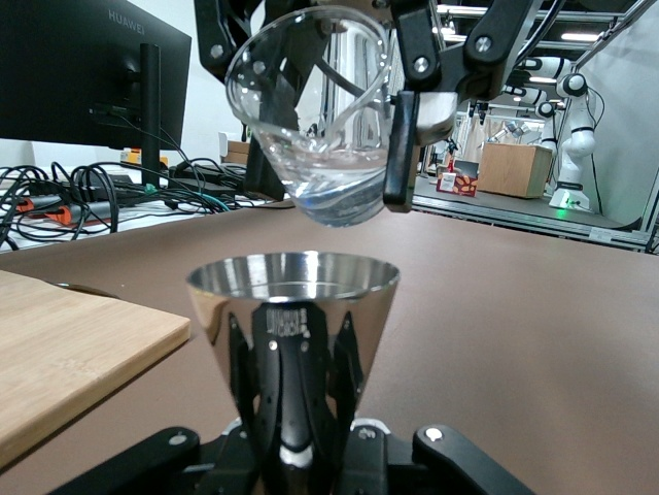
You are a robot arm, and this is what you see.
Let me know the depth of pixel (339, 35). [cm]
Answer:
17.3 centimeters
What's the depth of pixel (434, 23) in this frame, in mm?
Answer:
160 millimeters
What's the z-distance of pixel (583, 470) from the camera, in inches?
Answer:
9.4 inches
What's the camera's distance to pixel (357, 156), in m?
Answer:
0.179 meters
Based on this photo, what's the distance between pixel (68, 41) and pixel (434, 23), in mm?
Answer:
858 millimeters
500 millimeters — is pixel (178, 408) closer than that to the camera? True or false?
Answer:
true
